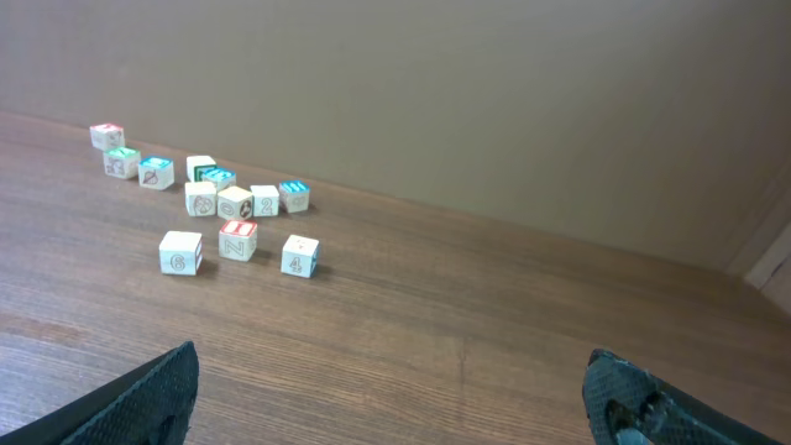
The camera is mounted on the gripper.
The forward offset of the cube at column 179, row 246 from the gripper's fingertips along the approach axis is 248 millimetres.
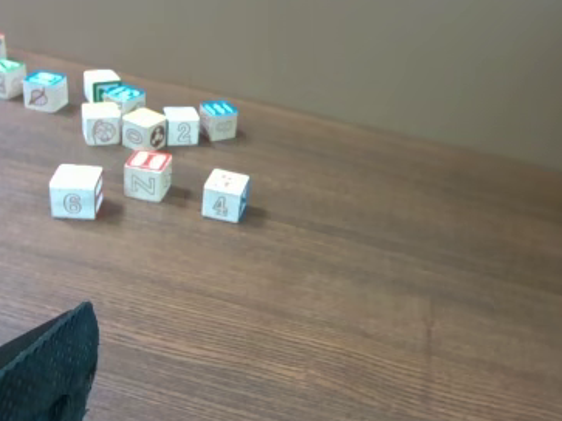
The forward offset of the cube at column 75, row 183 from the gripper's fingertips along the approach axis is 248 millimetres.
